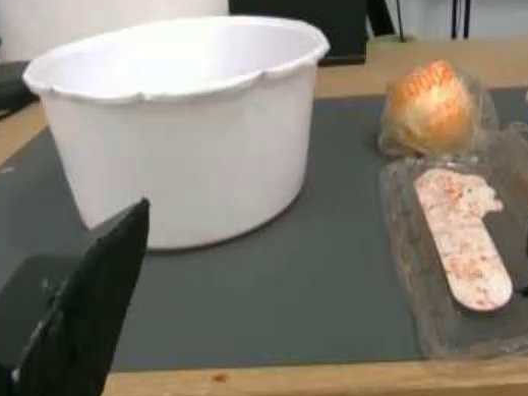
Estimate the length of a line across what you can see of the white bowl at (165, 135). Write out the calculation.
Actual size: about 18.5 cm
Opposite edges: (60, 158), (313, 105)
Size in the image = sqrt((313 - 60)^2 + (158 - 105)^2) = 258 px
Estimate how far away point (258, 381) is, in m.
0.26
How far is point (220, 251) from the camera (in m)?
0.35
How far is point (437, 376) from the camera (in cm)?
25.6
